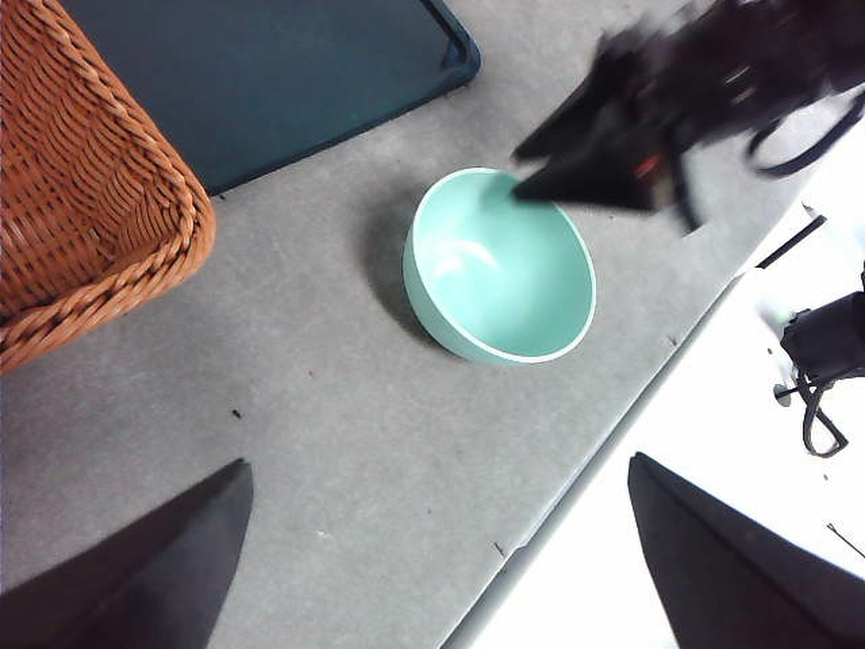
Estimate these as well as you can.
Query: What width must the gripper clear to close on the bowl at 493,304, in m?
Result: 0.116
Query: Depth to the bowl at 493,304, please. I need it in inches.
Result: 15.5
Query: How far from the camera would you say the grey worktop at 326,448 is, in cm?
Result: 31.7
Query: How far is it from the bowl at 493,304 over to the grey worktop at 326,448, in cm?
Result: 14.3
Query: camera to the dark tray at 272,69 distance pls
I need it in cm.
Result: 38.3
